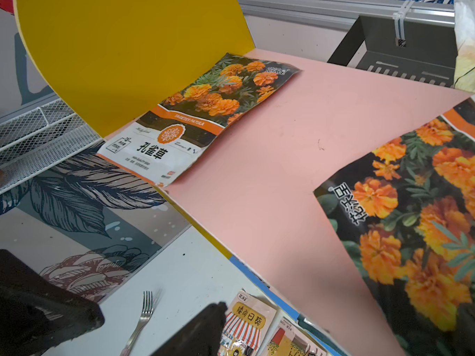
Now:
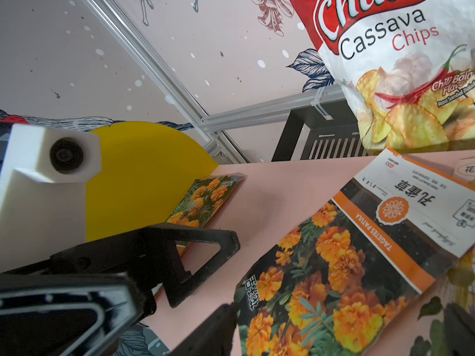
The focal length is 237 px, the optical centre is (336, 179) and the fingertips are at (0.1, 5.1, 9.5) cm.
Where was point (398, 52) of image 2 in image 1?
out of view
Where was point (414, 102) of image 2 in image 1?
out of view
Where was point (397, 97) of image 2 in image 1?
out of view
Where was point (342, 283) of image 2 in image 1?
out of view
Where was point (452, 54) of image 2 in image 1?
out of view
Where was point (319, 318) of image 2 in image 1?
[470, 251]
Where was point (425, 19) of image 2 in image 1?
out of view
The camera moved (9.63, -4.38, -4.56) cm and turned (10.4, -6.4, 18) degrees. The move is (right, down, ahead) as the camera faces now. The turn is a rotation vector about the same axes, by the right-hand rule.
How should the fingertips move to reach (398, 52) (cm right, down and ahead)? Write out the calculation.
Same point in image 1: out of view, so can't triangulate
Depth by eye ≈ 21.7 cm
Right of the camera ≈ 5.7 cm
Down from the camera ≈ -10.9 cm
From the fingertips = (right, down, depth) - fingertips = (5.7, -10.9, 21.7) - (0.1, 5.1, 9.5) = (5.6, -16.0, 12.2) cm
Would the fingertips close on that exact spot? no
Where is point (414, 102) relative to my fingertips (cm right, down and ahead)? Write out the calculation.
Same point in image 1: out of view, so can't triangulate
Depth by eye ≈ 22.2 cm
Right of the camera ≈ 7.3 cm
Down from the camera ≈ -6.8 cm
From the fingertips = (right, down, depth) - fingertips = (7.3, -6.8, 22.2) - (0.1, 5.1, 9.5) = (7.2, -11.9, 12.7) cm
Would the fingertips close on that exact spot? no
